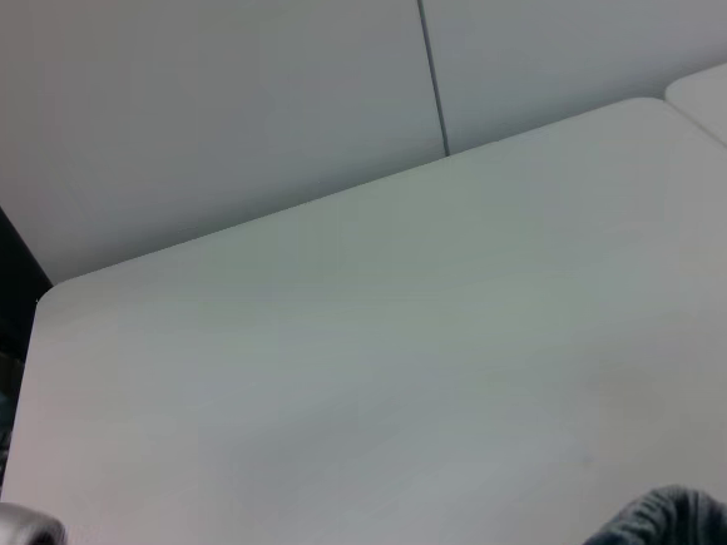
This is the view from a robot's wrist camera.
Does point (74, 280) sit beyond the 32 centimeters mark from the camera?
Yes.

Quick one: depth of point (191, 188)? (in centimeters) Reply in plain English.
About 70.5 centimeters.

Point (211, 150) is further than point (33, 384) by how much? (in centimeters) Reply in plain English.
9.1 centimeters.

